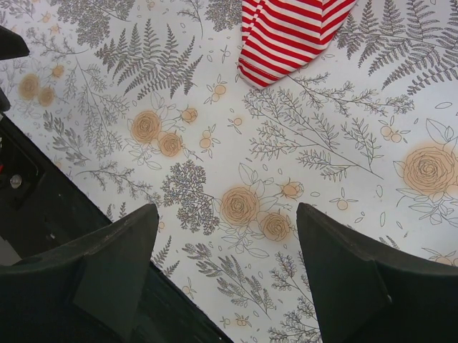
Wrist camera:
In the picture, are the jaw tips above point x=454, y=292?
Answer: Yes.
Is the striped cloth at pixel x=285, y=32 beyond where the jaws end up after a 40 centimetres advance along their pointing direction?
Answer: No
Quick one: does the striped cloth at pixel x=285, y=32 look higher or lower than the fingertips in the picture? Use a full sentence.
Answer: The striped cloth at pixel x=285, y=32 is higher in the picture.
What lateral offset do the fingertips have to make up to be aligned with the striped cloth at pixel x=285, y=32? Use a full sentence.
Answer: The horizontal offset in the image from the tool tip to the striped cloth at pixel x=285, y=32 is 5.5 centimetres right.
